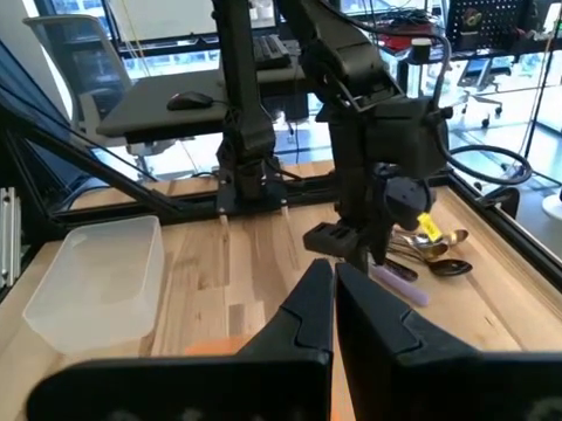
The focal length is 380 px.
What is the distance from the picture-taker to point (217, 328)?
462 millimetres

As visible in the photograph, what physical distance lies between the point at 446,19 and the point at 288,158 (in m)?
1.383

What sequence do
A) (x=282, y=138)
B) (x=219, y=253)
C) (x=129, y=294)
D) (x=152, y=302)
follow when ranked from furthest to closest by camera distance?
(x=282, y=138)
(x=219, y=253)
(x=129, y=294)
(x=152, y=302)

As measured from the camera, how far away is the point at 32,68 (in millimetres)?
2885

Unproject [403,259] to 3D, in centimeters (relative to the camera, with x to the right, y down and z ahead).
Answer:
(17.5, 6.9, 53.0)

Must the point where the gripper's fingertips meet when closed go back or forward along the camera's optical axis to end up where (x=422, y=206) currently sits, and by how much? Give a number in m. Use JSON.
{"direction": "forward", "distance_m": 0.293}

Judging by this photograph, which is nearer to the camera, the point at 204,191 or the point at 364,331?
the point at 364,331

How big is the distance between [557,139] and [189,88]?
2881 millimetres

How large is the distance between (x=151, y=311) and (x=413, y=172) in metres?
0.342

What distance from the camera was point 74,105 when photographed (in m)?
2.191

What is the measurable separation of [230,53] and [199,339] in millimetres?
388

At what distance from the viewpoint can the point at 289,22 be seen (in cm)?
41.9

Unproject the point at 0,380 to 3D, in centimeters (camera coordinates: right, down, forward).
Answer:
(-30.5, 18.6, 43.0)

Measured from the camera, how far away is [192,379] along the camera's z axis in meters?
0.035

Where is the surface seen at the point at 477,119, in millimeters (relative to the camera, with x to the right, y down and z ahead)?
(1730, -800, 3222)

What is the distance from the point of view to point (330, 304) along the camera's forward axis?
0.075 metres

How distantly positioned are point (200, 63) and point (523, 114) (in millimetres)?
2804

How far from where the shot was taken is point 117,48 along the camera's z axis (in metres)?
2.855

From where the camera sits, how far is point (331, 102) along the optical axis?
39.3 centimetres

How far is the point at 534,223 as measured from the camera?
6.339ft

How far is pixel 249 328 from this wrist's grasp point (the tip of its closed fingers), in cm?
37.2

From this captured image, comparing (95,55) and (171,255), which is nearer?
(171,255)

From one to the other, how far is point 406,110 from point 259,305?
29.2 centimetres

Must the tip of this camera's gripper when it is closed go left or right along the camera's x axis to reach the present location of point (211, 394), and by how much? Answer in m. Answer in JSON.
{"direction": "left", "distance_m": 0.024}

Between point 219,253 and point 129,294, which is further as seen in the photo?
point 219,253

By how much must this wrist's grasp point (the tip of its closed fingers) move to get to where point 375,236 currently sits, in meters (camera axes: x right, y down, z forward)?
(0.093, 0.012, 0.328)

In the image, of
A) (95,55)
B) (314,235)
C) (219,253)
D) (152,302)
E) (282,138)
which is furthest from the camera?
(282,138)
